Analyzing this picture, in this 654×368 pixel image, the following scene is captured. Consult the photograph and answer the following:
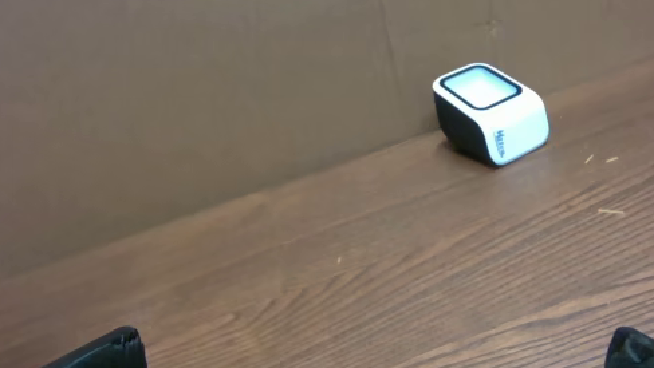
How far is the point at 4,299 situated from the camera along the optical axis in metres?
0.591

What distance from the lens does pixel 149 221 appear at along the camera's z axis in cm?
67.1

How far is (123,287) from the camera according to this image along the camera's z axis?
20.63 inches

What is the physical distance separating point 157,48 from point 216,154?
15.4 cm

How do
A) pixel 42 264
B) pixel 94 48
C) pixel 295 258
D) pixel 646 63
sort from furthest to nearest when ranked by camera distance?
pixel 42 264
pixel 646 63
pixel 94 48
pixel 295 258

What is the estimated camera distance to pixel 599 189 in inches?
15.51

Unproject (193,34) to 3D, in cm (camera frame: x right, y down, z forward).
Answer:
(-16.6, -18.8, 56.9)

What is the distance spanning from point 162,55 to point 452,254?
43.8 cm

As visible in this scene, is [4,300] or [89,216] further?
[89,216]

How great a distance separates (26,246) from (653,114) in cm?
87.1

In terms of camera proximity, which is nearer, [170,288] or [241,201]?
[170,288]

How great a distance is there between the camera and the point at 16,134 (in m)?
0.608

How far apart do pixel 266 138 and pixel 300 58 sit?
0.401 ft

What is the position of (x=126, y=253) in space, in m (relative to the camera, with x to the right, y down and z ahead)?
(-0.263, 0.093, 0.598)

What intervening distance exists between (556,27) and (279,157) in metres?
0.441

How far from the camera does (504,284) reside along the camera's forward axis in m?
0.330

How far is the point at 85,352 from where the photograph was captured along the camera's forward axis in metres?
0.082

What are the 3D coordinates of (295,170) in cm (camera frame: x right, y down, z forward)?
(-4.5, -2.0, 65.4)

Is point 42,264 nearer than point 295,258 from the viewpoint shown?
No

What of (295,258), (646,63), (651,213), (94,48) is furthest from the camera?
(646,63)

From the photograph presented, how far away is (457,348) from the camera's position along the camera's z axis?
0.959ft

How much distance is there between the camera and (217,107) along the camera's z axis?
0.609 metres

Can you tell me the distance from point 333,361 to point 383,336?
0.139 ft
